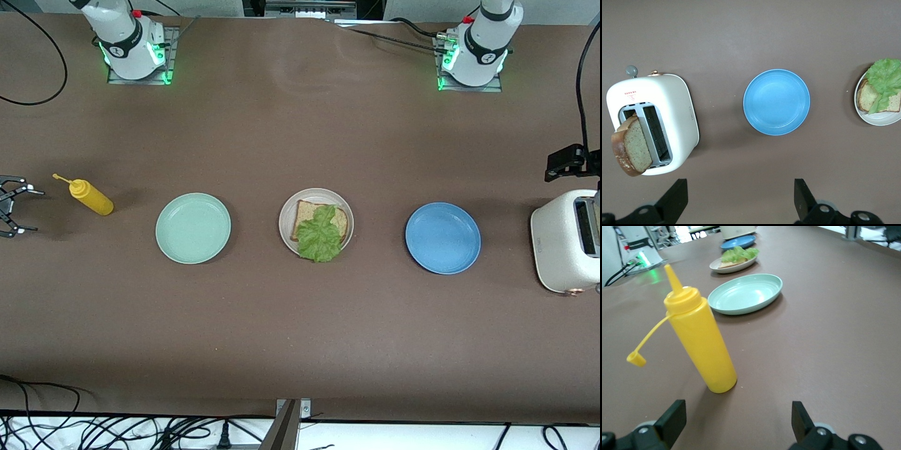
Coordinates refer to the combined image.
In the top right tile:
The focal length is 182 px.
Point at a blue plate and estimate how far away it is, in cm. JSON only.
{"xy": [776, 101], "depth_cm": 54.9}
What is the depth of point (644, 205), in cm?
10.7
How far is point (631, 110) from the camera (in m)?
0.396
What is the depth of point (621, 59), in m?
0.500
